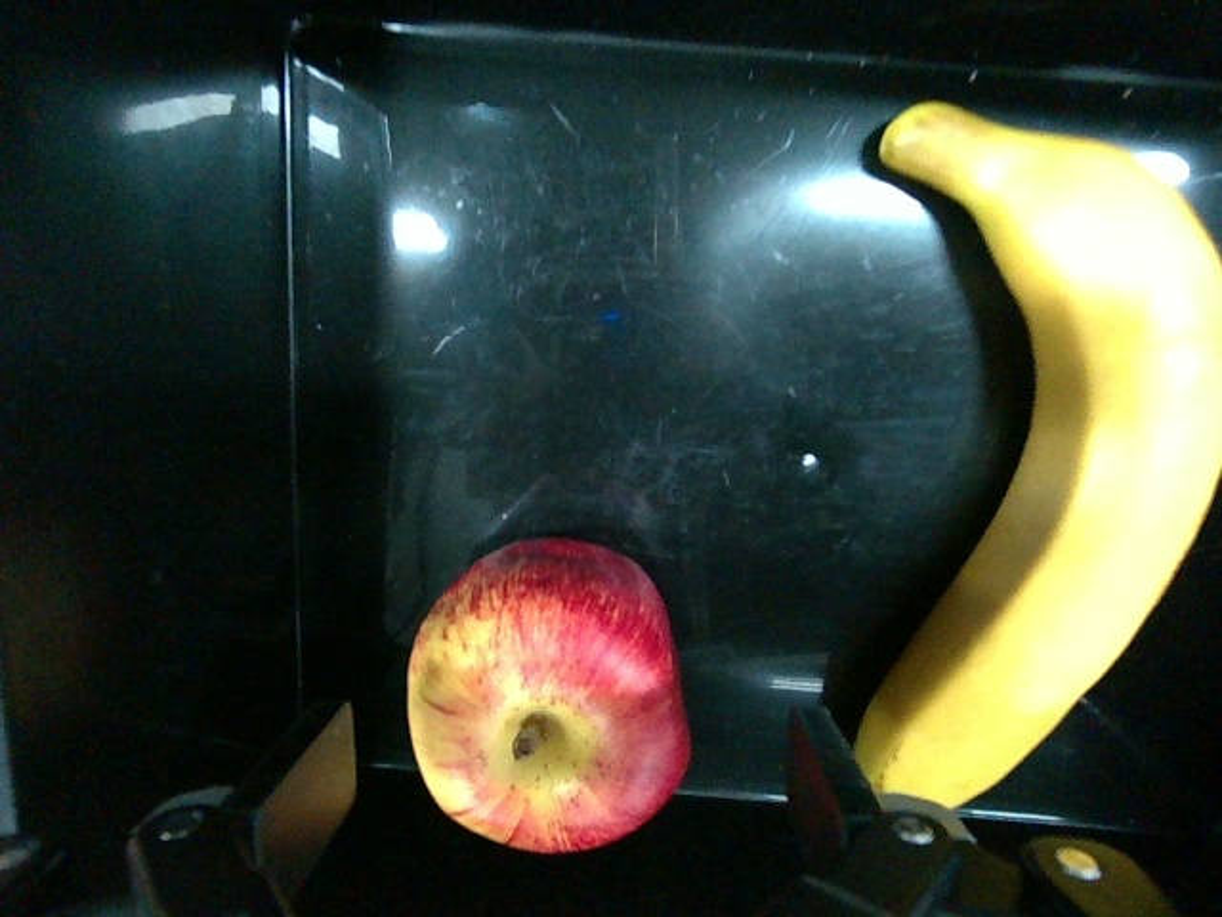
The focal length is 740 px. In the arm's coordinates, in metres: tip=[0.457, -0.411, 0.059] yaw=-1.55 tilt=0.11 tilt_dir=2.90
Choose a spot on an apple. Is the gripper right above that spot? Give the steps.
Apple: pixel (548, 692)
Spot straight below the gripper: (570, 746)
Gap right in the image: about -0.004 m
Gap up in the image: about 0.014 m
Image right, in the arm's axes = (cos(yaw), sin(yaw)) = (cos(-1.55), sin(-1.55)) = (0.021, -1.000)
Image up, in the arm's axes = (-sin(yaw), cos(yaw)) = (1.000, 0.021)
Move = gap right * image right + gap up * image up = -0.004 * (0.021, -1.000) + 0.014 * (1.000, 0.021) = (0.014, 0.004) m
New position = tip + move = (0.457, -0.411) + (0.014, 0.004) = (0.471, -0.407) m
Distance to move = sqrt(0.014^2 + 0.004^2) = 0.015 m
Lined up (within 0.02 m)? 0.015 < 0.02, so yes
